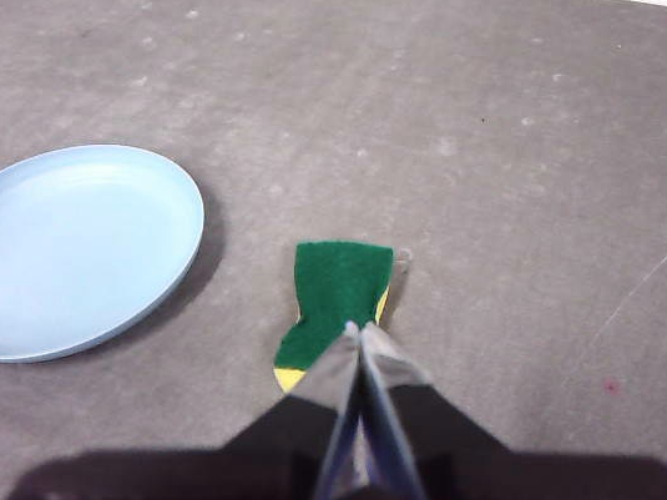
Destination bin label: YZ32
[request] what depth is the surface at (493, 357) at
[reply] Approx. 14.3 inches
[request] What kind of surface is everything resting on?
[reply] A worn, grayish-brown surface with specks
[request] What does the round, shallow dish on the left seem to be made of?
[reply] It looks like it's made of smooth plastic.
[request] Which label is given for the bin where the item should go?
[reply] YZ32
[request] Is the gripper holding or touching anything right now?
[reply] Its closed tips overlap a small object in the view, but it's not clear whether they're touching it.
